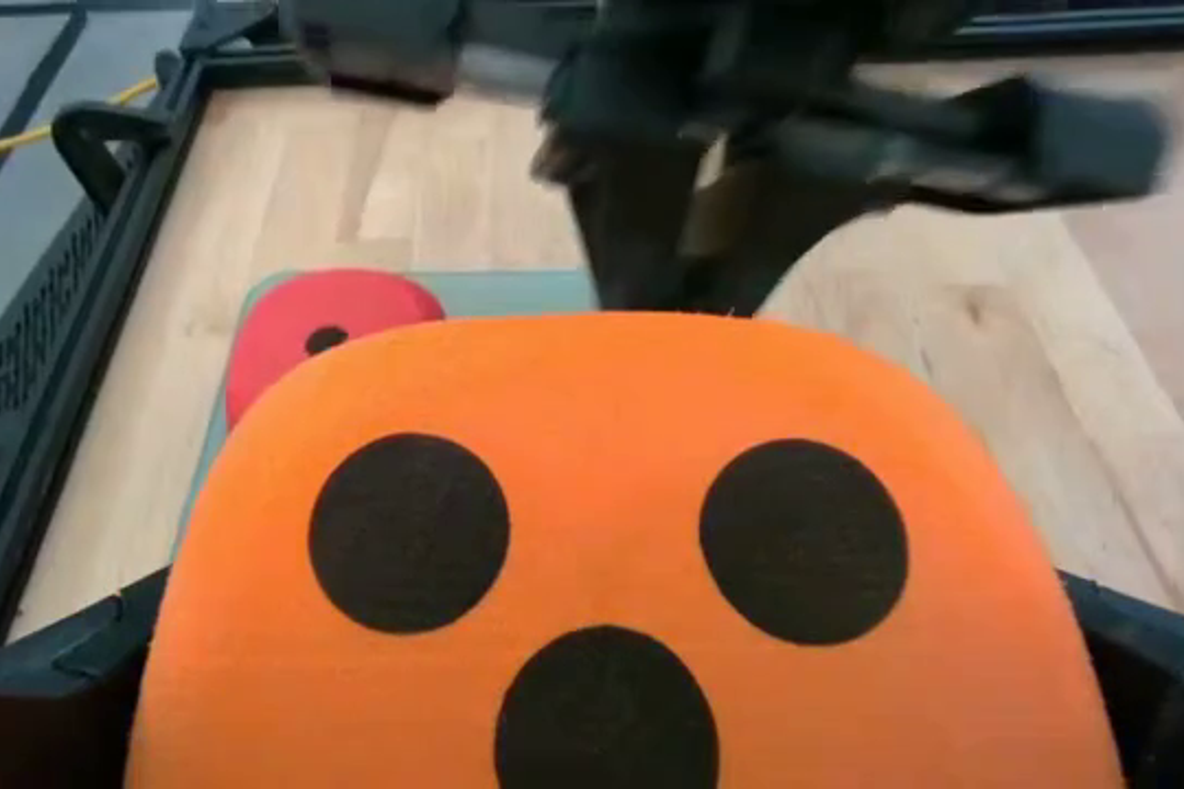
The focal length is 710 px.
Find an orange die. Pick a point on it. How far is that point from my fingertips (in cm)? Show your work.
Where the fingertips would meet: pixel (578, 527), depth ≈ 11.0 cm
Orange die: pixel (606, 546), depth ≈ 6.0 cm
Ahead = object depth - fingertip depth = 6.0 - 11.0 = -5.0 cm
Right of the fingertips ≈ -0.2 cm
Down from the fingertips ≈ -0.7 cm
Distance = sqrt(ahead^2 + right^2 + down^2) = sqrt((-5.0)^2 + (-0.2)^2 + (-0.7)^2) = 5.1 cm
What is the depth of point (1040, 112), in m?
0.138
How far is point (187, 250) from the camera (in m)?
0.413
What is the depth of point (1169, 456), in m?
0.320
